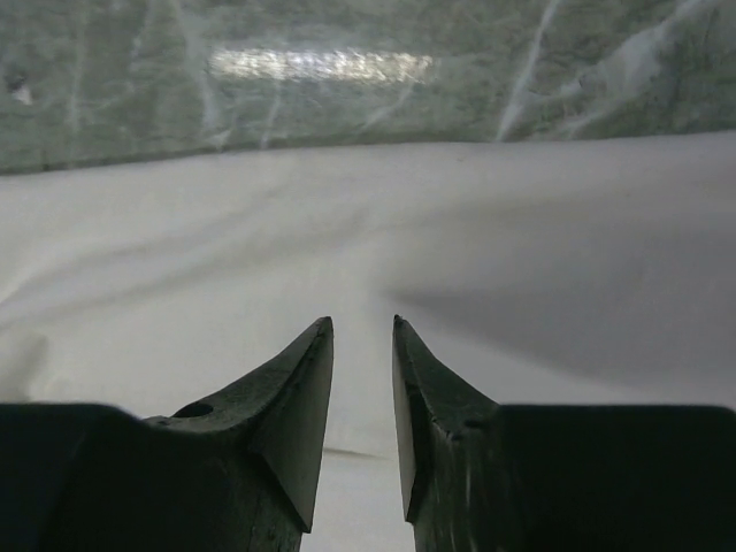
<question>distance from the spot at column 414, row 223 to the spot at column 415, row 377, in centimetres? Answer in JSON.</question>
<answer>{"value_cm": 7.8}</answer>
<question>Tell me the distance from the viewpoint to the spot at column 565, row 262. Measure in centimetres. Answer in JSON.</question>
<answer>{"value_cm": 15.0}</answer>
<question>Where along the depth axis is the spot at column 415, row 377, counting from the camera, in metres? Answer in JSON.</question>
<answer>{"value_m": 0.094}</answer>
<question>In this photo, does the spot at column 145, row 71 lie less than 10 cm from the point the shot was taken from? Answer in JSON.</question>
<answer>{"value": false}</answer>
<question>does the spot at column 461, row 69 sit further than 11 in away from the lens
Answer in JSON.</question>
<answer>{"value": false}</answer>
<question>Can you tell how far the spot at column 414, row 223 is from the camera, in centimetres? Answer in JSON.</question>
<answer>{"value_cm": 16.1}</answer>
